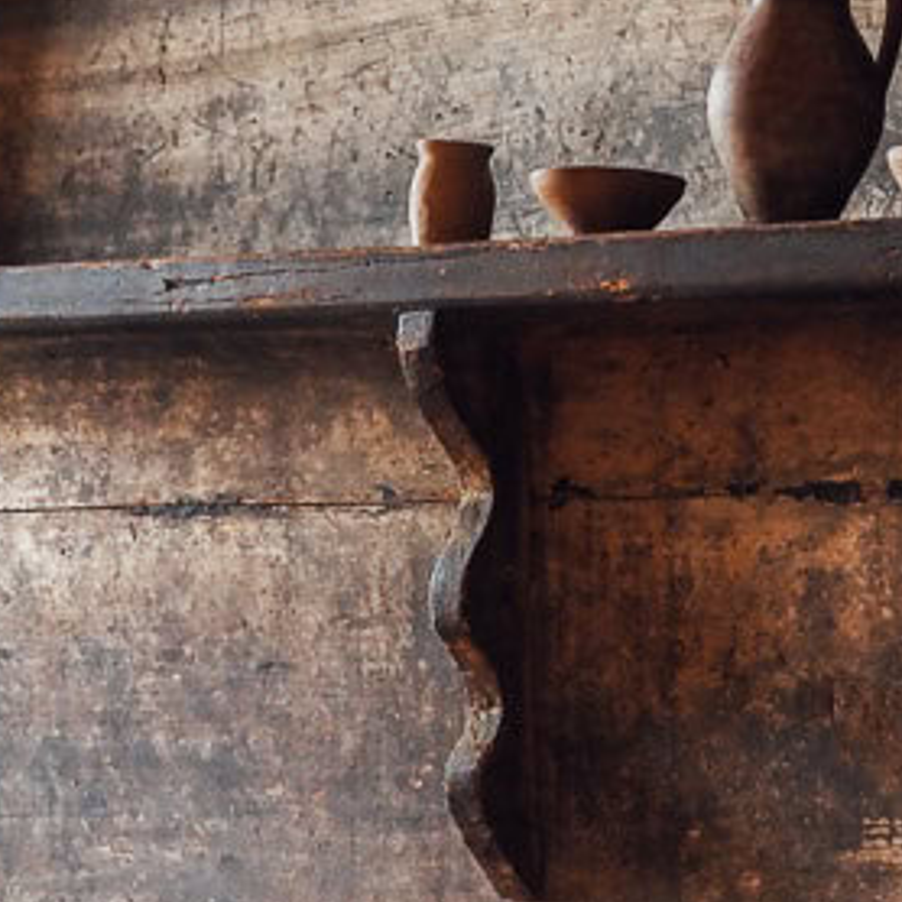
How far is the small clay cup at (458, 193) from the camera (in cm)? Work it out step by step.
Edges: (452, 138), (452, 248)
True size ~ 14.6 cm
Apparent size = 248 - 138 = 110 px
Focal length ~ 3200 px
Distance = focal length * true size / apparent size = 3200 * 14.6 / 110 = 424.7 cm
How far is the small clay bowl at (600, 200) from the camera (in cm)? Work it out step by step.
Edges: (534, 193), (685, 193)
True size ~ 18.4 cm
Apparent size = 685 - 534 = 151 px
Distance = focal length * true size / apparent size = 3200 * 18.4 / 151 = 389.9 cm
